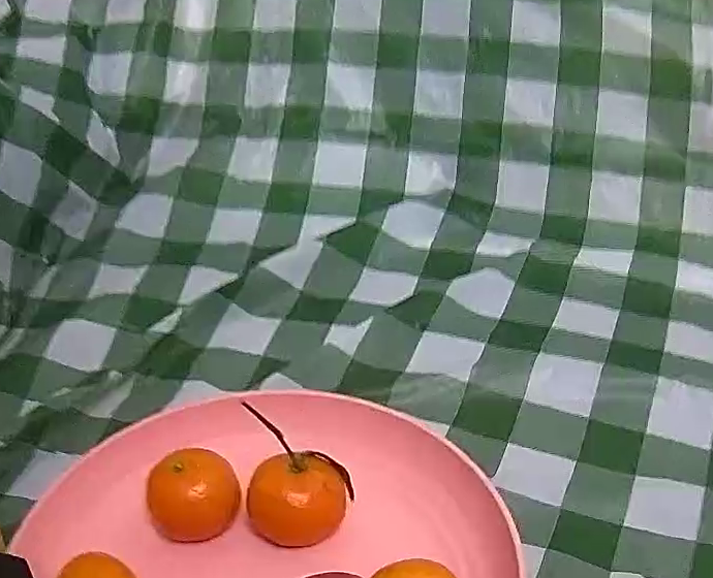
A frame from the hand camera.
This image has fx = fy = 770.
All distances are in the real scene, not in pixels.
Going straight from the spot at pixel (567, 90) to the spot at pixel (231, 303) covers 26 centimetres.
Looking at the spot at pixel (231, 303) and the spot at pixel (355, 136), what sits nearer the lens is the spot at pixel (231, 303).
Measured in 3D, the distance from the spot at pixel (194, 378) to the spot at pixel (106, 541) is 11 centimetres.
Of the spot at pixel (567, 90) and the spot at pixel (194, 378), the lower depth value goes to the spot at pixel (194, 378).
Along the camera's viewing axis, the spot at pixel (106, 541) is 29 centimetres out.
